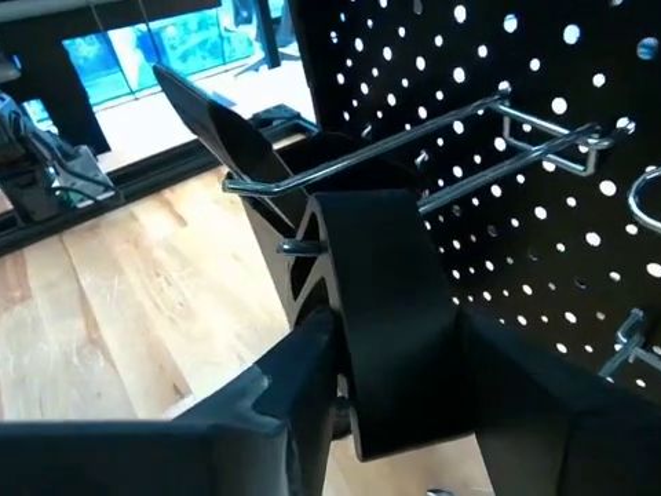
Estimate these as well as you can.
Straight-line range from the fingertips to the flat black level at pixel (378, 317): 15 mm.
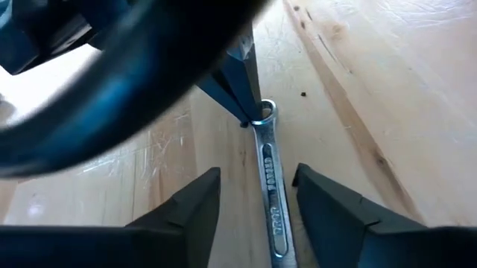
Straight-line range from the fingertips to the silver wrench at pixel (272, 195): 13 mm.
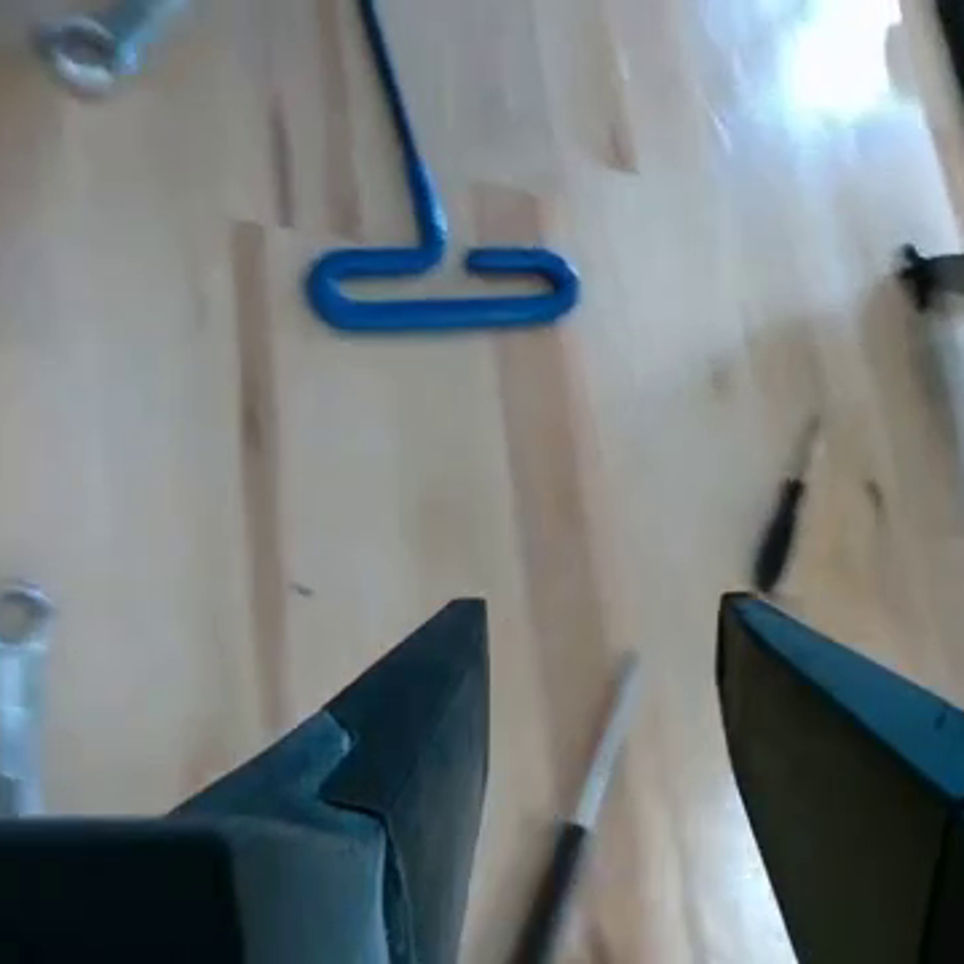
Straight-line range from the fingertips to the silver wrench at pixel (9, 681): 153 mm.
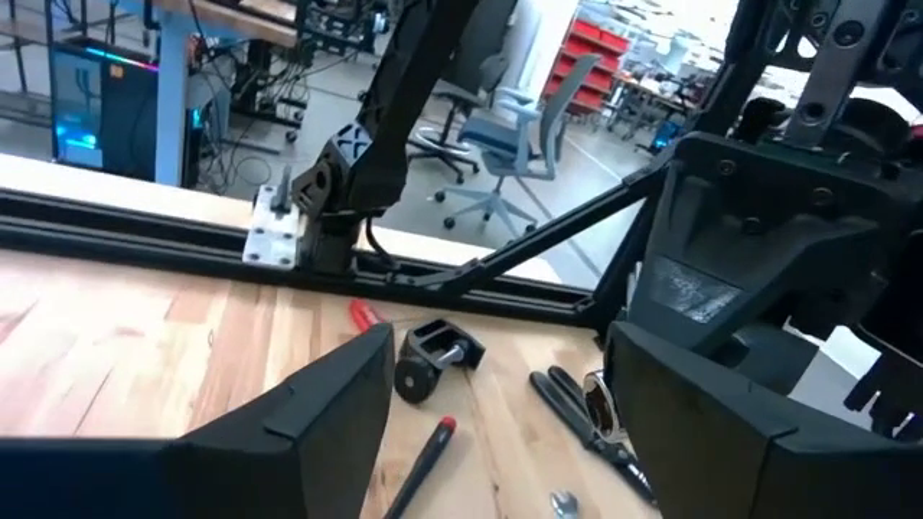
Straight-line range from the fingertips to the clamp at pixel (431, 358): 316 mm.
